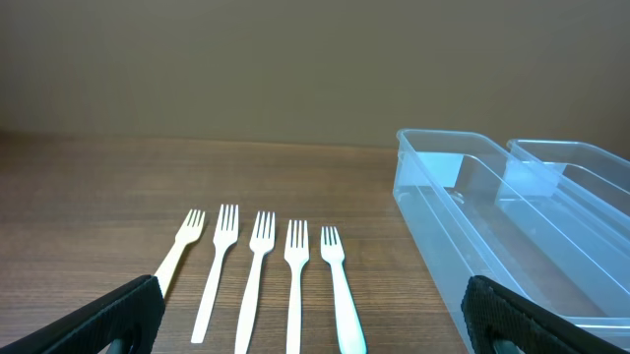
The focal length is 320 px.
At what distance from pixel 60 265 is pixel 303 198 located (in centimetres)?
28.7

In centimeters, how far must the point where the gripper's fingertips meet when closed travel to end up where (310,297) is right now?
22.9

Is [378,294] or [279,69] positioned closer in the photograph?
[378,294]

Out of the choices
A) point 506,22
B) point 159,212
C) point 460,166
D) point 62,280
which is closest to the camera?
point 62,280

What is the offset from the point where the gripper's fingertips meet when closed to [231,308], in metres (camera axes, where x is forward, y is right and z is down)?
(0.197, -0.076, 0.086)

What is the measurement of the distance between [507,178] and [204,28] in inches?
20.38

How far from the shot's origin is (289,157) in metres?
0.575

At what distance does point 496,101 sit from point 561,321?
2.102ft

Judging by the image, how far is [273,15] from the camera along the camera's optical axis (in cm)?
51.9

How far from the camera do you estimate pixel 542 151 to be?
456 mm

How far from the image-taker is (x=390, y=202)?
1.538 feet

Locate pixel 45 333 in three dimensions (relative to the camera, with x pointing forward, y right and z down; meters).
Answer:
(0.060, -0.051, 0.030)

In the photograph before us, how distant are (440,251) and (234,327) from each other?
0.680ft

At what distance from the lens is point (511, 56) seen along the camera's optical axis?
1.849 ft

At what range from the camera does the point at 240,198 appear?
1.483 feet

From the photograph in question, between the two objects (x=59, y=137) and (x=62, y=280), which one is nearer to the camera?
(x=62, y=280)

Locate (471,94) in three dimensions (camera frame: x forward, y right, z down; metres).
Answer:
(0.598, 0.293, -0.156)

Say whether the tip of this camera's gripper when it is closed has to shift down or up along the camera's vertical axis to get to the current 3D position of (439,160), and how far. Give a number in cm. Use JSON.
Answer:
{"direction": "up", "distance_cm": 5.9}

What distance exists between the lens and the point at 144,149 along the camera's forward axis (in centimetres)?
56.4

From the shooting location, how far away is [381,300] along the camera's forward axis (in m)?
0.313

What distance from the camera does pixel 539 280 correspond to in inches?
13.76

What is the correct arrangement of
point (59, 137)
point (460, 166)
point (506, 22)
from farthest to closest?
point (59, 137), point (506, 22), point (460, 166)

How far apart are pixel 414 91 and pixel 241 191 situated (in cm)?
36.5

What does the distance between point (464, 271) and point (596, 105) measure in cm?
58.7

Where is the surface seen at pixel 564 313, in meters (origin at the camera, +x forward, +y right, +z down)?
(0.313, 0.247, 0.134)

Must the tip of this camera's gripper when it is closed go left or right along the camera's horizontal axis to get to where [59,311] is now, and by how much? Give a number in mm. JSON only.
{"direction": "left", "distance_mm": 222}

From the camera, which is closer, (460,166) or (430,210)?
(430,210)
